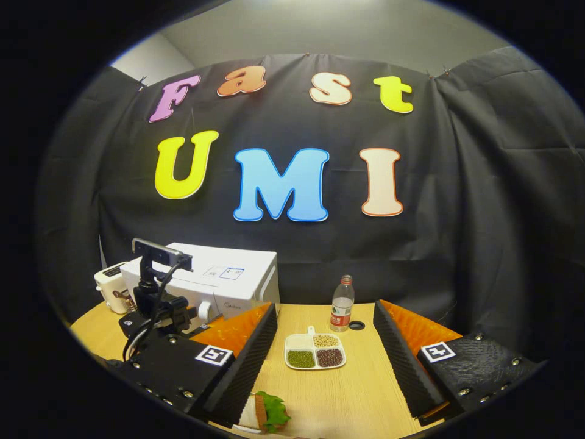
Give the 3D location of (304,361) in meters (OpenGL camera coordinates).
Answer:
(0.011, -0.394, -0.355)

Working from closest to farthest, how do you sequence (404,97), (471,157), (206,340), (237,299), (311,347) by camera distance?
(206,340), (237,299), (311,347), (471,157), (404,97)

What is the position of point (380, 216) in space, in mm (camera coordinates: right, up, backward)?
(315, 12, -648)

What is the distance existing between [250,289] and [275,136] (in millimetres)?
577

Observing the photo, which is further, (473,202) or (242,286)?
(473,202)

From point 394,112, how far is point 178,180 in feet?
3.09

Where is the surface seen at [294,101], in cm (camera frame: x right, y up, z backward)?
(-1.3, 53.0, -64.1)

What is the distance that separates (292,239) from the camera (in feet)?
2.20

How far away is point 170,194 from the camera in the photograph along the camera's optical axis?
0.67 meters

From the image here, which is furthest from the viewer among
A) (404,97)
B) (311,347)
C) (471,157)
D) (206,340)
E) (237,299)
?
(404,97)

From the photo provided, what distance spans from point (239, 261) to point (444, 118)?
1.03 meters

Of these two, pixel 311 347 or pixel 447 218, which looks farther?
pixel 447 218

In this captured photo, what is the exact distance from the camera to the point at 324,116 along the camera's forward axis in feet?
2.11

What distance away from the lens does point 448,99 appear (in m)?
0.51

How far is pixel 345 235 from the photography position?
660 millimetres

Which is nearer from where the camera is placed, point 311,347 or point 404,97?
point 311,347

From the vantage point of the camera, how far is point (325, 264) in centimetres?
66.6

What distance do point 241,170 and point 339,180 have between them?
35.2cm

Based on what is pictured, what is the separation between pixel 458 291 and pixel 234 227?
92.9 cm

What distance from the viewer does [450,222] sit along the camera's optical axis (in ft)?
1.84

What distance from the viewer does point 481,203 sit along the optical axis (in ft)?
1.45

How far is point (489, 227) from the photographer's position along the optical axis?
41.7 centimetres

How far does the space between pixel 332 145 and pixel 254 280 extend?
0.56 metres
